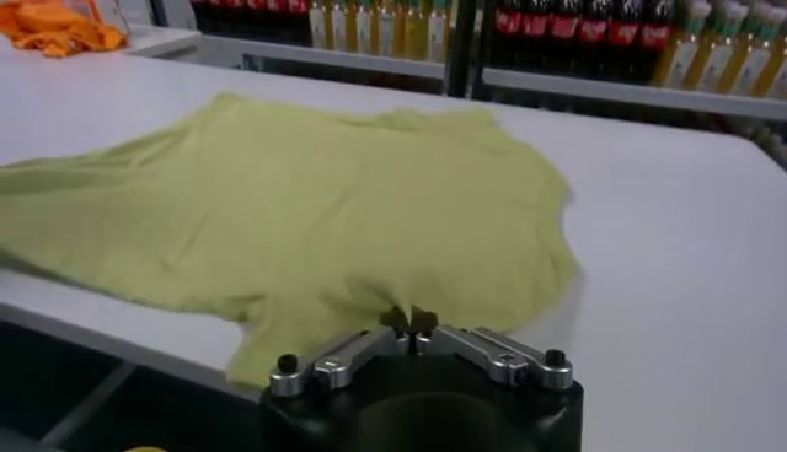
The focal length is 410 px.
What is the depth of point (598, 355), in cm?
28.8
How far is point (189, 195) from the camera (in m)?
0.419
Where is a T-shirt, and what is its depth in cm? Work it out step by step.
Position in the image: (309, 209)
Edges: (71, 279), (556, 168)
Span in the image = sqrt((556 - 71)^2 + (279 - 168)^2) = 498 px
True span: about 50.1 cm
Depth = focal length * true span / span in the image = 410 * 50.1 / 498 = 41.2 cm
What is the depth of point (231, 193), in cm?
42.8
